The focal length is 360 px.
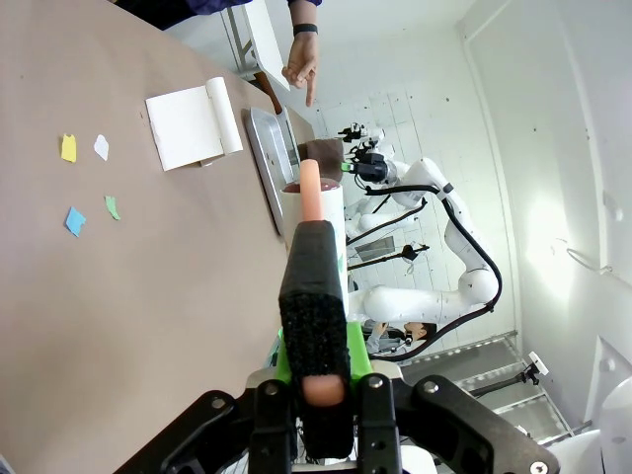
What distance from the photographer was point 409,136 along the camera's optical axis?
3982mm

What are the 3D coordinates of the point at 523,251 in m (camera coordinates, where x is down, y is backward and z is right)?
(-0.050, -3.480, 2.197)

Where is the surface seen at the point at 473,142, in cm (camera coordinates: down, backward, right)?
(-132.7, -378.7, 176.6)

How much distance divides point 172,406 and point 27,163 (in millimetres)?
276

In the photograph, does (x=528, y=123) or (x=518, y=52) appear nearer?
(x=518, y=52)

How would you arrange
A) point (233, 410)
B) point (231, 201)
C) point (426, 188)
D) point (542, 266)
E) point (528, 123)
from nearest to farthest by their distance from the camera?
point (233, 410), point (231, 201), point (426, 188), point (528, 123), point (542, 266)

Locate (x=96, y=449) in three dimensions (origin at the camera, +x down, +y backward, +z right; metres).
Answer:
(0.155, -0.215, -0.181)

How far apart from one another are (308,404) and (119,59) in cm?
45.0

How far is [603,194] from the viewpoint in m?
1.852

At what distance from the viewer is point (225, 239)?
58.1 cm

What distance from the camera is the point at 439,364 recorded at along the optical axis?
430.1 centimetres

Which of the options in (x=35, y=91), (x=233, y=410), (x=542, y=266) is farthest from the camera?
(x=542, y=266)

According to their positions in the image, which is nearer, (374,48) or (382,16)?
(382,16)

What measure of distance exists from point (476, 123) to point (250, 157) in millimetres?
3752

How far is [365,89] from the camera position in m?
3.942

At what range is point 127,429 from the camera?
26.0 cm

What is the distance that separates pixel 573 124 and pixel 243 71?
7.365 ft

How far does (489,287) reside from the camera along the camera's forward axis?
40.72 inches

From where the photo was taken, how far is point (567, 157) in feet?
7.317

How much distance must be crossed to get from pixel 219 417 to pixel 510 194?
408.4 cm

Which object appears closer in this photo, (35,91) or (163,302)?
(35,91)

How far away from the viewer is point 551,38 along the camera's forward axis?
72.50 inches

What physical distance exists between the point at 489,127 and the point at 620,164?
219.4 cm
